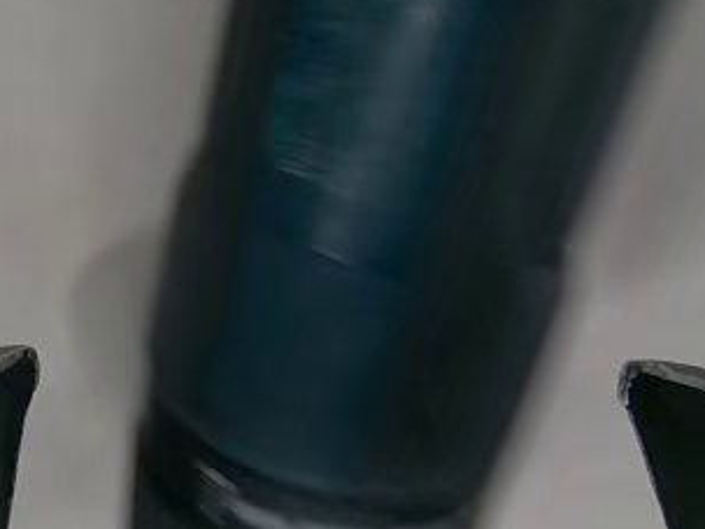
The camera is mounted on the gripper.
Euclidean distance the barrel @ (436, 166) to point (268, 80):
15 mm
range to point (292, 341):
79 mm
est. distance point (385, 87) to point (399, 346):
22 mm
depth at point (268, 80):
74 mm
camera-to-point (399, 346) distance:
79 mm
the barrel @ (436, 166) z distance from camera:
73 mm
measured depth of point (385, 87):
71 mm
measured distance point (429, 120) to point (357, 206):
9 mm
